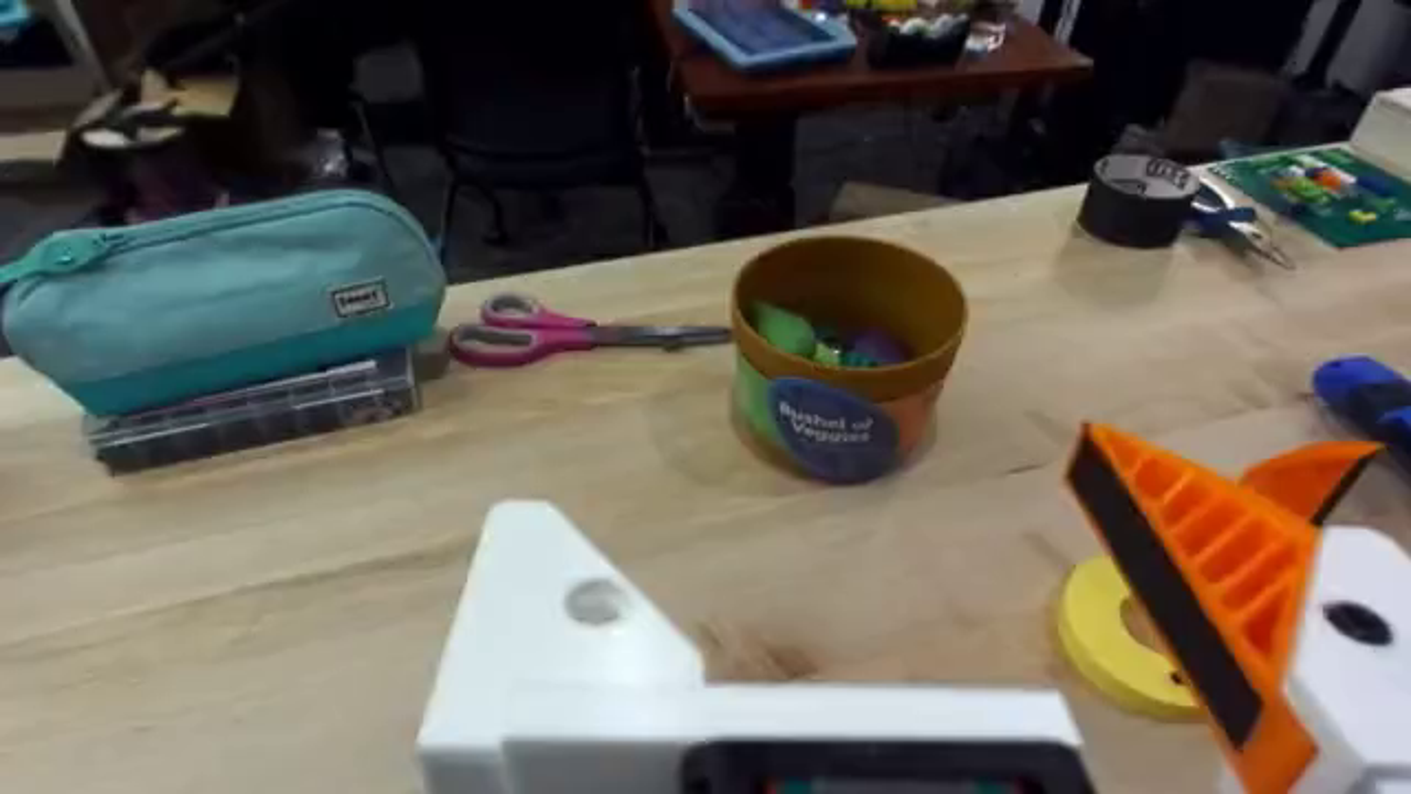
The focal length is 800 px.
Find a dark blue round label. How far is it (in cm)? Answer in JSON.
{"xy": [832, 424], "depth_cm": 45.5}
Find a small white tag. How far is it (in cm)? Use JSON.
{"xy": [360, 298], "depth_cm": 54.6}
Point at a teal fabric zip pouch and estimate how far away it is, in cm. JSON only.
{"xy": [217, 292], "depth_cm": 51.5}
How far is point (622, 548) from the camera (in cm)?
46.7
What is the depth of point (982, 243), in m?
0.720
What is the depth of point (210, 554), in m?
0.471
